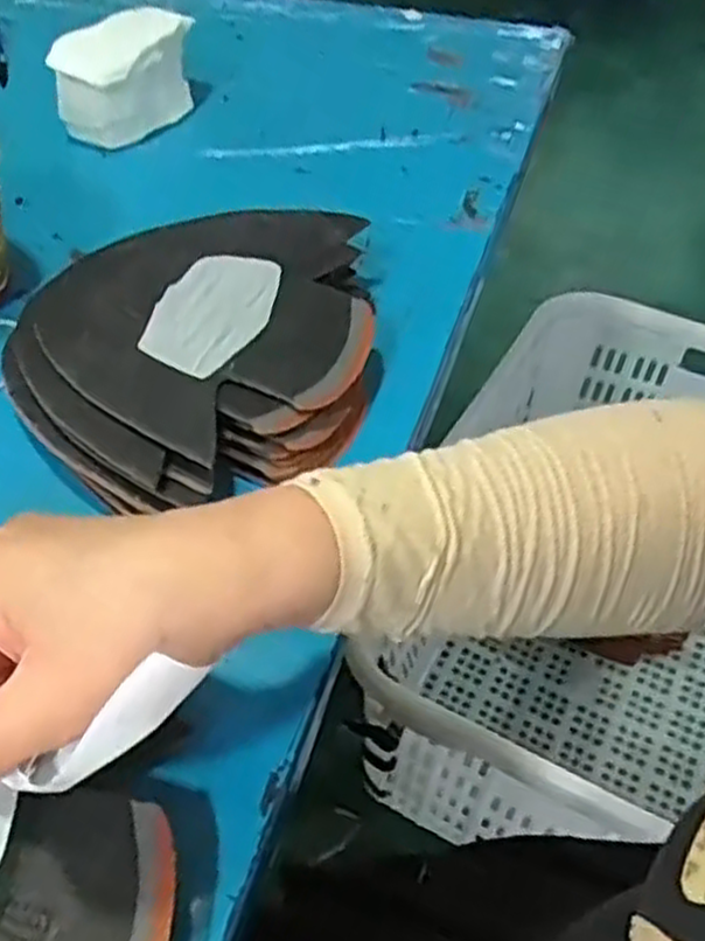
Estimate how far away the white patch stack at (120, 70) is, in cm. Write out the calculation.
Opposite edges: (45, 64), (183, 64)
Actual span ≈ 9.5 cm
Apparent span = 183 - 45 = 138 px
Focal length ≈ 890 px
Depth = focal length · actual span / apparent span = 890 · 9.5 / 138 = 61.3 cm
